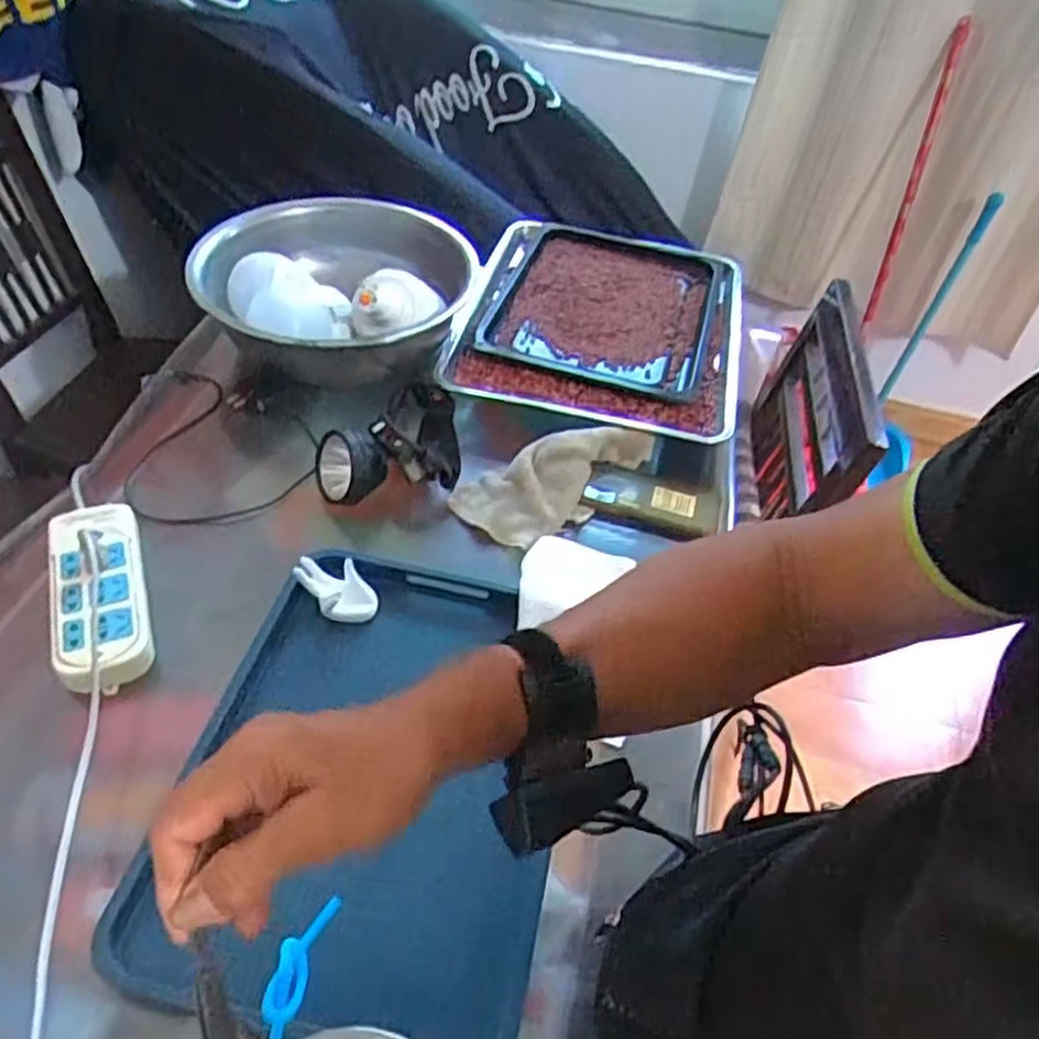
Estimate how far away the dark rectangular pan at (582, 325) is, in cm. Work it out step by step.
Opposite edges: (479, 323), (701, 376)
True size ~ 32.5 cm
Size in the image = sqrt((701 - 479)**2 + (376 - 323)**2) = 228 px
Focal length ~ 780 px
Depth = focal length * true size / size in the image = 780 * 32.5 / 228 = 111.2 cm
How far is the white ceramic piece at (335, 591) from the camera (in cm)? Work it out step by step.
Opposite edges: (309, 557), (359, 623)
True size ~ 8.0 cm
Size in the image = sqrt((359 - 309)**2 + (623 - 557)**2) = 83 px
Depth = focal length * true size / size in the image = 780 * 8.0 / 83 = 75.2 cm
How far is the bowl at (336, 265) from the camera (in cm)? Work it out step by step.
Opposite edges: (185, 263), (469, 294)
True size ~ 39.1 cm
Size in the image = sqrt((469 - 185)**2 + (294 - 263)**2) = 286 px
Depth = focal length * true size / size in the image = 780 * 39.1 / 286 = 106.6 cm
